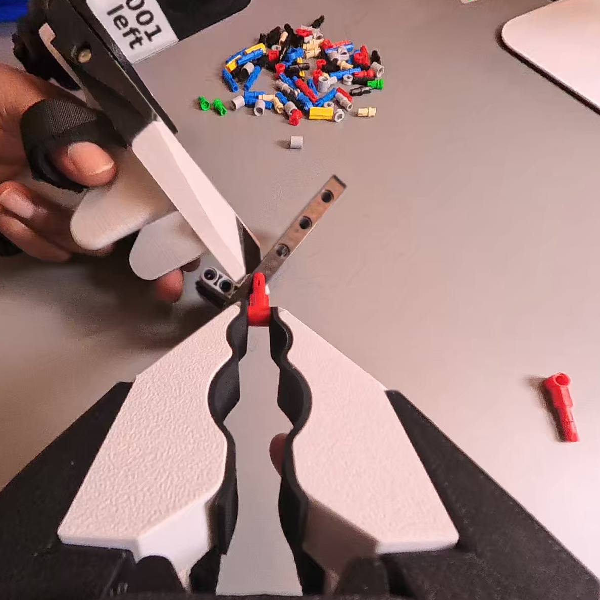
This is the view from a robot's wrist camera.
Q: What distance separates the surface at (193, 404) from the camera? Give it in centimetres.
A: ~8.5 cm
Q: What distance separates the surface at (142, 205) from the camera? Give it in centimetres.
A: ~16.1 cm
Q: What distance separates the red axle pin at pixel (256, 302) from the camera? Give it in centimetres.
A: ~14.8 cm
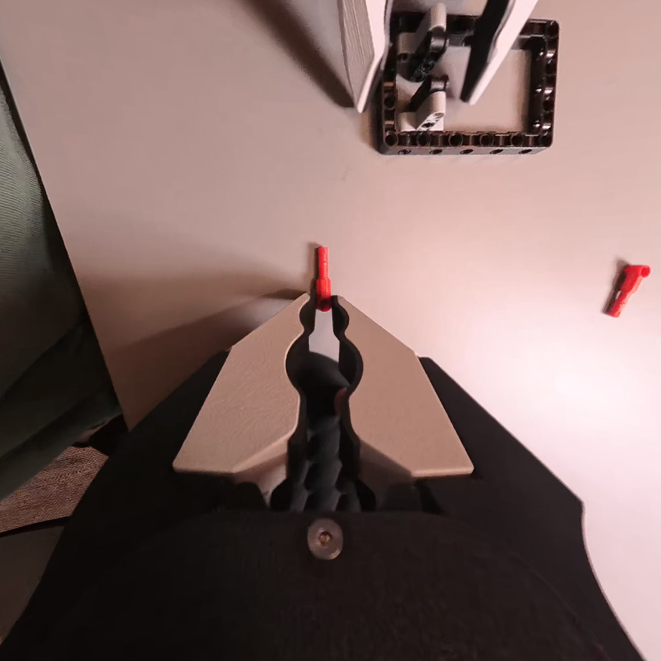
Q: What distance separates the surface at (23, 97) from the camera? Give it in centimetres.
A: ~12.3 cm
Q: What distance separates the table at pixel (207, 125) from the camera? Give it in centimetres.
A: ~13.5 cm
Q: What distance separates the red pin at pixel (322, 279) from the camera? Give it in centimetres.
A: ~14.8 cm
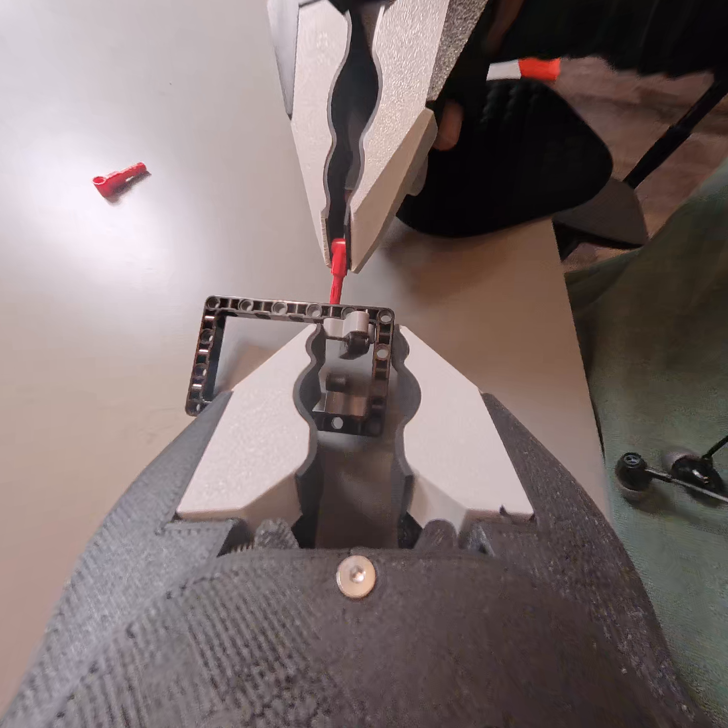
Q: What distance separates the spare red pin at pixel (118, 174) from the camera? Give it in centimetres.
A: ~18.7 cm
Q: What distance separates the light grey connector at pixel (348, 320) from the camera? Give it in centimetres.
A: ~13.2 cm
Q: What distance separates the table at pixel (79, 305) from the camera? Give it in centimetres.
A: ~16.1 cm
